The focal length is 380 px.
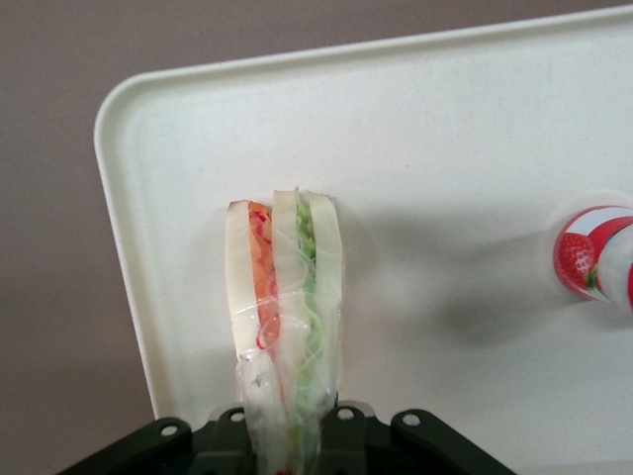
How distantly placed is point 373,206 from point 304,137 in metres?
0.051

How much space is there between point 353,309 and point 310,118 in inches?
4.12

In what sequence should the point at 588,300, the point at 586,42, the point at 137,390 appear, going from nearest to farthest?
the point at 586,42 < the point at 588,300 < the point at 137,390

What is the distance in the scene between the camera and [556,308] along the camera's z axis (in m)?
0.210

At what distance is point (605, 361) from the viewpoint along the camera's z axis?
21.5 centimetres

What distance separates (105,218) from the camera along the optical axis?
21.3 cm

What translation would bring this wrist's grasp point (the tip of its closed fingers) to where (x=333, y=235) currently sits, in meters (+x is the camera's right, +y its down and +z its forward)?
(0.018, -0.056, 0.000)

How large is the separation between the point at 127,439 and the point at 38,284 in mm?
166

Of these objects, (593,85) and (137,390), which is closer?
(593,85)

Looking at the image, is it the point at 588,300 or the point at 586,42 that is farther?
the point at 588,300

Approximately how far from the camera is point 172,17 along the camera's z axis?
0.193 metres

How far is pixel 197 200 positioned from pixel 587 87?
0.206 meters

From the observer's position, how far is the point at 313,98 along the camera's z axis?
19.4 cm

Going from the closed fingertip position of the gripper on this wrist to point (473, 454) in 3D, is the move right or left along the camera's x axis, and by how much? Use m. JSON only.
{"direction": "right", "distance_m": 0.051}

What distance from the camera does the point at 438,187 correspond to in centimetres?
20.0

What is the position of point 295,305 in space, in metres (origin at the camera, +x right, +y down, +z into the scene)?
(-0.009, 0.022, 0.135)

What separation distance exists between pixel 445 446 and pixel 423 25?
0.185 metres

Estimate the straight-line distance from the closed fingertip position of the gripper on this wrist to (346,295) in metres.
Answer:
0.060

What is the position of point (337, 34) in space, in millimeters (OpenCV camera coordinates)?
(9, -104, 191)

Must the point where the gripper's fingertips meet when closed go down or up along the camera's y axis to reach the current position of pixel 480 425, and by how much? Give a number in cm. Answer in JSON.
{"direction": "down", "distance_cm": 5.5}

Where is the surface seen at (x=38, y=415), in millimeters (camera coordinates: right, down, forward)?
(-175, 107, 237)

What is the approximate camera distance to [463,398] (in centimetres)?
22.1

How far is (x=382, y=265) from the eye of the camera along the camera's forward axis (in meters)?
0.208

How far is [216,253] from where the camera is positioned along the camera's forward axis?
8.27 inches

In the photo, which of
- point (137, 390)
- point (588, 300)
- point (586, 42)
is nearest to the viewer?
point (586, 42)

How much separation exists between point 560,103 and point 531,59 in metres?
0.026
